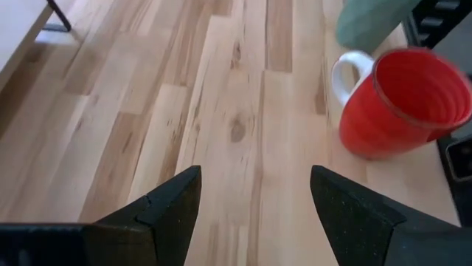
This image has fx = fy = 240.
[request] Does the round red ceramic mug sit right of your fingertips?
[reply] yes
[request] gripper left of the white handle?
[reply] yes
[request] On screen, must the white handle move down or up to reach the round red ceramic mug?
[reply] down
